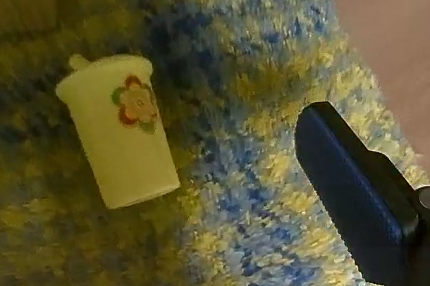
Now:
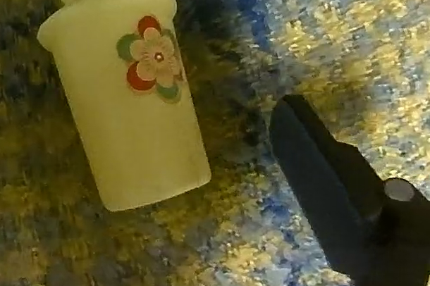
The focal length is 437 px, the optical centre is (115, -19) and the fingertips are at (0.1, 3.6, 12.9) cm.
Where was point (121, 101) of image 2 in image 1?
[115, 134]
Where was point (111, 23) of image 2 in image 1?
[107, 81]
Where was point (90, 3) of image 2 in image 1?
[93, 68]
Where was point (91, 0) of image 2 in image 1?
[94, 66]
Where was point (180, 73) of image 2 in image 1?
[155, 113]
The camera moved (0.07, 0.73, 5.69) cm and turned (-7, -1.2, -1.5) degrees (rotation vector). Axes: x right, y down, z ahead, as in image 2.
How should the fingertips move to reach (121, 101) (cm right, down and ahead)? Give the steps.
In image 1: (115, 134)
Lens distortion: too large to triangulate
Depth by eye ≈ 10.5 cm
Right of the camera = (x - centre x) × depth / focal length = (121 - 115) × 10.5 / 437 = 0.1 cm
Down from the camera = (y - centre y) × depth / focal length = (101 - (-19)) × 10.5 / 437 = 2.9 cm
From the fingertips = (right, down, depth) - fingertips = (0.1, 2.9, 10.5) - (0.1, 3.6, 12.9) = (0.0, -0.7, -2.4) cm
Is that point where the fingertips would close? maybe
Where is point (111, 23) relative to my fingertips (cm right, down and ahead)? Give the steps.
In image 1: (107, 81)
Lens distortion: small
Corrected for the turn = (107, 81) rotated by (7, 1.2, 1.5) degrees = (114, 26)
Disparity in x = 114 - 111 = 3 px, too small to triangulate
Depth by eye ≈ 11.2 cm
Right of the camera = (x - centre x) × depth / focal length = (111 - 115) × 11.2 / 437 = -0.1 cm
Down from the camera = (y - centre y) × depth / focal length = (23 - (-19)) × 11.2 / 437 = 1.1 cm
From the fingertips = (right, down, depth) - fingertips = (-0.1, 1.1, 11.2) - (0.1, 3.6, 12.9) = (-0.2, -2.5, -1.7) cm
Is that point where the fingertips would close? no
